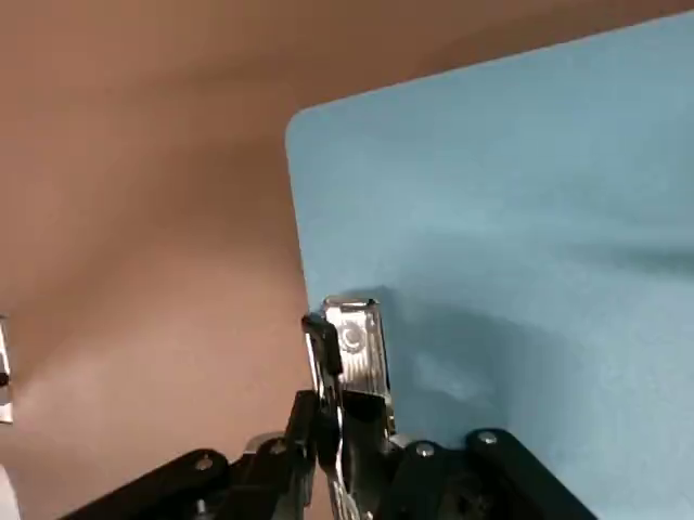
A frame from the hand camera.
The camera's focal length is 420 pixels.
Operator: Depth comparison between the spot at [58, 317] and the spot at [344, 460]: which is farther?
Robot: spot at [58, 317]
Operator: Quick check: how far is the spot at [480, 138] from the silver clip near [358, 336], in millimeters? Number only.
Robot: 68
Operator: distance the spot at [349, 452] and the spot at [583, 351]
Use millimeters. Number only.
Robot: 68
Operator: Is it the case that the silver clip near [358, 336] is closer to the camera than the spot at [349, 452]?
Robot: No.
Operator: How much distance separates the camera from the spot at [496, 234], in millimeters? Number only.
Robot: 118
